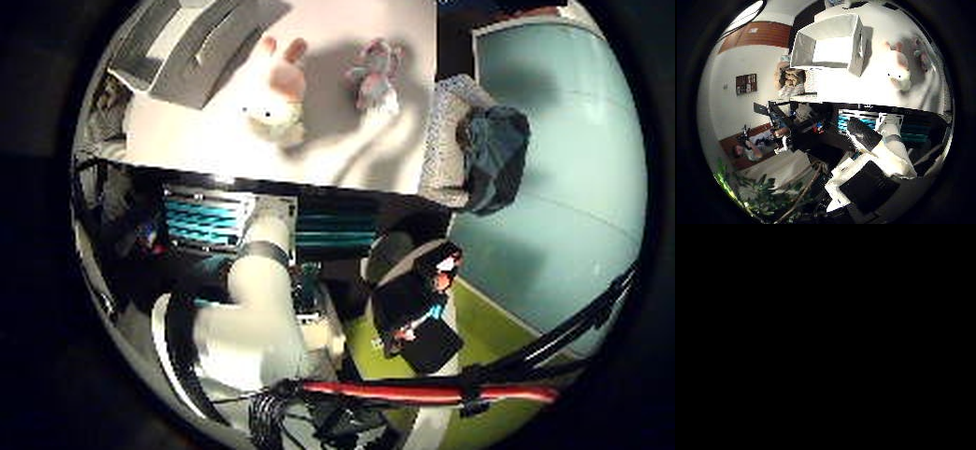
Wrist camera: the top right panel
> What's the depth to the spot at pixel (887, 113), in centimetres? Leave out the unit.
26.6
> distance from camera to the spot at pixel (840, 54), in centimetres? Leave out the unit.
29.7
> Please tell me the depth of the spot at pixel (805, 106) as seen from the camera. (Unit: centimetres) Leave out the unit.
119.2
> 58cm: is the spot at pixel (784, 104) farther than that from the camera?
yes
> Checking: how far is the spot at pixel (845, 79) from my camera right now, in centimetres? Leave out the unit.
32.6
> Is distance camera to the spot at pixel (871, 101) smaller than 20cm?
no
